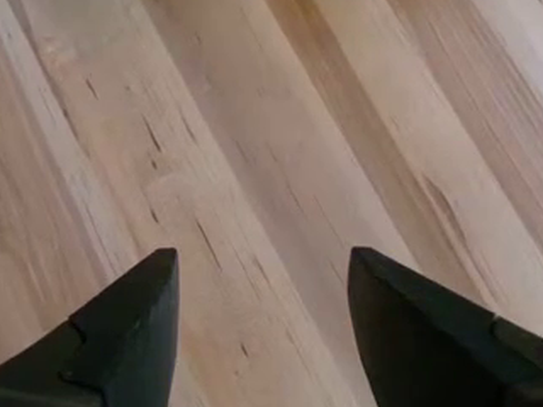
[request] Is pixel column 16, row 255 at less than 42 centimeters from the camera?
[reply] yes
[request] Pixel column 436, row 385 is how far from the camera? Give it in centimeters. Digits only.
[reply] 7.5
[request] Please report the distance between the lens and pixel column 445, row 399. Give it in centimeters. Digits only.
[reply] 7.4
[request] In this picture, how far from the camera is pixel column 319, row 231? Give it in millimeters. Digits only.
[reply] 206
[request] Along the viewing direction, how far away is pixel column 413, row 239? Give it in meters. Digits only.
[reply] 0.210
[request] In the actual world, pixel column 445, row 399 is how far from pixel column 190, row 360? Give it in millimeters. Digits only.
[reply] 134
